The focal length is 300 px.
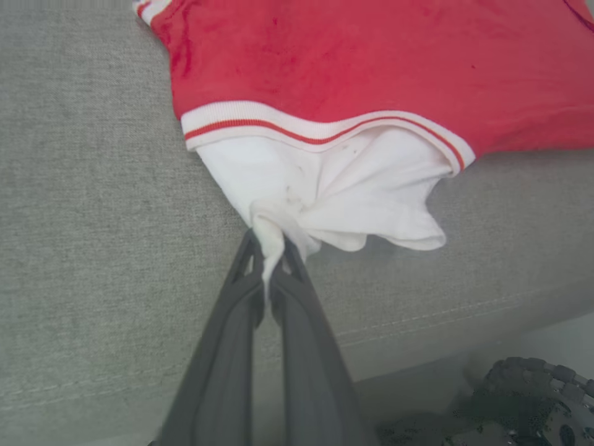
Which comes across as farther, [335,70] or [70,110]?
[335,70]

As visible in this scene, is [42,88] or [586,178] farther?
[586,178]

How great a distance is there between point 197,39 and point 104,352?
0.16 m

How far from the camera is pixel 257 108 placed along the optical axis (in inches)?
5.55

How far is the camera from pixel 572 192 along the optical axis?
215 mm

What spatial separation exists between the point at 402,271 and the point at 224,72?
142 millimetres

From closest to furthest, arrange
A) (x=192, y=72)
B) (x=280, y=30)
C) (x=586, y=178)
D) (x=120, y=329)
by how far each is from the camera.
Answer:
(x=120, y=329) → (x=192, y=72) → (x=280, y=30) → (x=586, y=178)

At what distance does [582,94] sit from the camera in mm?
238

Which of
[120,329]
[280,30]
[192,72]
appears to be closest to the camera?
[120,329]

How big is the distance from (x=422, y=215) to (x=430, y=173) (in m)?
0.02

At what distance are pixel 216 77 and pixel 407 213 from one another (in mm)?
116

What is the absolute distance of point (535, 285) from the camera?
7.82 inches

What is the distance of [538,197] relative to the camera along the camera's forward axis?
205 millimetres

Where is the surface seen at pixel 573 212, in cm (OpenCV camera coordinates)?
(19.3, -0.8, 21.3)

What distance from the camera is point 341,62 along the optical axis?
18.5 centimetres

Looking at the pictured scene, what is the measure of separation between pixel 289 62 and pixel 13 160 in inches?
5.85

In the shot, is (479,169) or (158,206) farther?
(479,169)

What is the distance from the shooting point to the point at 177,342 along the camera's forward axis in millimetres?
128

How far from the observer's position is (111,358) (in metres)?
0.12

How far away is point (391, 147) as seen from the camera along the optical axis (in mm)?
150

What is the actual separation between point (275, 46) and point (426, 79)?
0.335 ft

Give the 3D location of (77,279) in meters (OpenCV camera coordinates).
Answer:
(-0.092, 0.024, 0.121)

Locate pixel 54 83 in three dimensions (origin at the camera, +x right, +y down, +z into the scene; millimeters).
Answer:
(-118, -68, 135)
